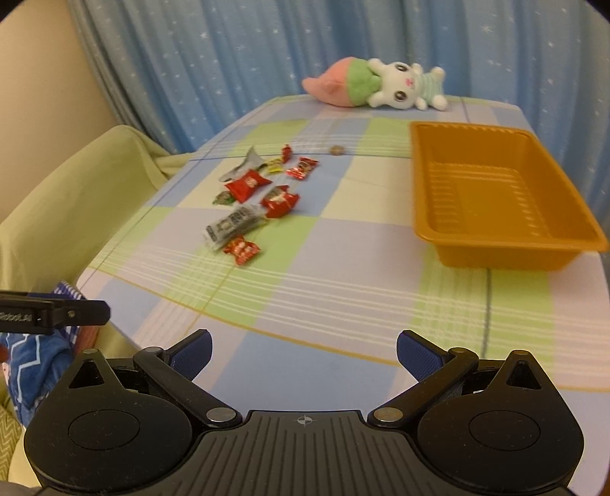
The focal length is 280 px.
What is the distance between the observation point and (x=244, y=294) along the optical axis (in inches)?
12.45

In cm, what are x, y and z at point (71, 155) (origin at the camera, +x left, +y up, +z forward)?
(123.6, 57.8, 106.3)

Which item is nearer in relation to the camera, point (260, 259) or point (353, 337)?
point (353, 337)

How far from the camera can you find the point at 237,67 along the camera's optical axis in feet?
2.88

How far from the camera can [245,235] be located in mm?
386

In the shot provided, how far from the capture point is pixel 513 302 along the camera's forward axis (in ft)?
0.74

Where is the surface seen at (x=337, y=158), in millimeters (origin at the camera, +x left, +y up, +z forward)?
(-59, 182, 471)

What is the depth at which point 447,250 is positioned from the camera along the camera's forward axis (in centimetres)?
24.5

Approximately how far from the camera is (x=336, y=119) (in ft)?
1.97

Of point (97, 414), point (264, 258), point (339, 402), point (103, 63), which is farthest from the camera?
point (103, 63)

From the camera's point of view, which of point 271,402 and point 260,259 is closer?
point 271,402

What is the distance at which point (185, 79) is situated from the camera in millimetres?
1014

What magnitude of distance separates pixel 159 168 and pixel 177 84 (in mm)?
452

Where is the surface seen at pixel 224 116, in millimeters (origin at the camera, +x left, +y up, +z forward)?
(337, 631, 1074)

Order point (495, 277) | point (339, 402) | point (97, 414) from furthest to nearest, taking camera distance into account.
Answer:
point (495, 277)
point (339, 402)
point (97, 414)

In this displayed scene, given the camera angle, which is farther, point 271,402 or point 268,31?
point 268,31

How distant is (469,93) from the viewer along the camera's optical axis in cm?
63.7

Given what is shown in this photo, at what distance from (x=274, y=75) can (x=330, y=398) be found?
1019 mm

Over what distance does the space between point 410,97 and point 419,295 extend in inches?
20.36

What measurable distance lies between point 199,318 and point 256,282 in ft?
0.26

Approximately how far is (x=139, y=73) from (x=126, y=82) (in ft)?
0.35

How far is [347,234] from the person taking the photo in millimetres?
342

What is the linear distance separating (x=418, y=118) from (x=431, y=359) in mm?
591
